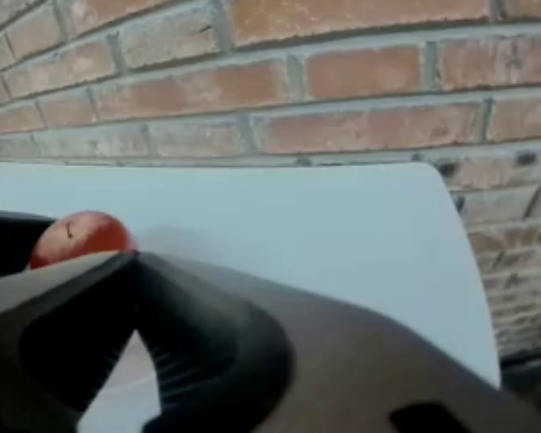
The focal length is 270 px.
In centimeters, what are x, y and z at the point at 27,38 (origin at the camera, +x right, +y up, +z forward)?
(-28.7, 21.0, 18.7)

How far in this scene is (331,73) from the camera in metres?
0.227

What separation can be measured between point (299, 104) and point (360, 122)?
60 mm

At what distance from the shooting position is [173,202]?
0.933 ft

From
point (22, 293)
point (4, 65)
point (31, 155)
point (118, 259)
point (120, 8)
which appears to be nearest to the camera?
point (22, 293)

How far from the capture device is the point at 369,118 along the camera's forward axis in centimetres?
25.7

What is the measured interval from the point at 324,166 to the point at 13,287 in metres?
0.285

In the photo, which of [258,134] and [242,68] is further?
[258,134]

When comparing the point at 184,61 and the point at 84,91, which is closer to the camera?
the point at 184,61

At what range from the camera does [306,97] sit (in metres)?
0.245

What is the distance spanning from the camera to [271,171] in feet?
0.994

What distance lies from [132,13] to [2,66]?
261 millimetres

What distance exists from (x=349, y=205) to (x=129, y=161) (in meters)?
0.269

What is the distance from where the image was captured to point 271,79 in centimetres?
23.2

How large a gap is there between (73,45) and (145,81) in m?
0.102

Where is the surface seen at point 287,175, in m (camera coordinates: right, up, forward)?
(0.018, 0.042, 0.297)

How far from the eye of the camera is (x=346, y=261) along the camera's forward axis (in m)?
0.229

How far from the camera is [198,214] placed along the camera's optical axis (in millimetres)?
272

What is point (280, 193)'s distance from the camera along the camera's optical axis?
0.927 feet

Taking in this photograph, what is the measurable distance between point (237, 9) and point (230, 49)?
0.118 ft

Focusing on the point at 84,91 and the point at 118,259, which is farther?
the point at 84,91

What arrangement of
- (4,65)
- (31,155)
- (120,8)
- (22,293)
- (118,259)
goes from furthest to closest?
(31,155) > (4,65) > (120,8) > (118,259) > (22,293)

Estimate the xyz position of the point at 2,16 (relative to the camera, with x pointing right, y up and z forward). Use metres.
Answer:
(-0.323, 0.241, 0.158)
